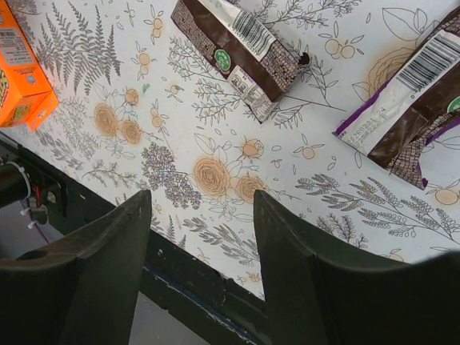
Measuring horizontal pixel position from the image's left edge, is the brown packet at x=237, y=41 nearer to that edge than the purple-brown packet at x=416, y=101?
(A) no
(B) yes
(B) yes
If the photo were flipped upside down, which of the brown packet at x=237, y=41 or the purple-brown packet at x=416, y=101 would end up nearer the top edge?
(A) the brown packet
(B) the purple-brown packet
(B) the purple-brown packet
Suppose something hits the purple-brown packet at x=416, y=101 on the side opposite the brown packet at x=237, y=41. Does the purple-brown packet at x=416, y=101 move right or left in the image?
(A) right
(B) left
(B) left
